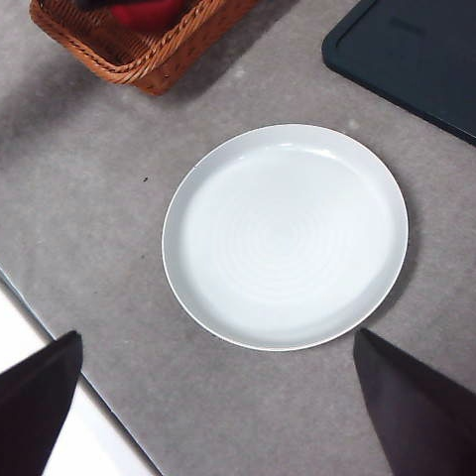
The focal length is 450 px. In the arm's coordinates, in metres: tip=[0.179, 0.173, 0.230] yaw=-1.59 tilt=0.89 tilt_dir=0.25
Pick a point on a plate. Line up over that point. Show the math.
Plate: at (286, 230)
Where the gripper would land: (312, 417)
Error right in the image ~ -0.007 m
Error up in the image ~ 0.136 m
Image right, in the arm's axes = (cos(yaw), sin(yaw)) = (cos(-1.59), sin(-1.59)) = (-0.019, -1.000)
Image up, in the arm's axes = (-sin(yaw), cos(yaw)) = (1.000, -0.019)
Move = error right * image right + error up * image up = -0.007 * (-0.019, -1.000) + 0.136 * (1.000, -0.019) = (0.136, 0.004) m
Goal = tip + move = (0.179, 0.173) + (0.136, 0.004) = (0.315, 0.177) m
Length of the move = sqrt(0.136**2 + 0.004**2) = 0.136 m
Lined up before moving (within 0.02 m)? 0.136 >= 0.02, so no
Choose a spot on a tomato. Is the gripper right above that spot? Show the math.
Tomato: at (156, 15)
Where the gripper would land: (312, 417)
Error right in the image ~ -0.115 m
Error up in the image ~ 0.375 m
Image right, in the arm's axes = (cos(yaw), sin(yaw)) = (cos(-1.59), sin(-1.59)) = (-0.019, -1.000)
Image up, in the arm's axes = (-sin(yaw), cos(yaw)) = (1.000, -0.019)
Move = error right * image right + error up * image up = -0.115 * (-0.019, -1.000) + 0.375 * (1.000, -0.019) = (0.377, 0.108) m
Goal = tip + move = (0.179, 0.173) + (0.377, 0.108) = (0.556, 0.281) m
Length of the move = sqrt(0.377**2 + 0.108**2) = 0.392 m
Lined up (within 0.02 m)? 0.392 >= 0.02, so no
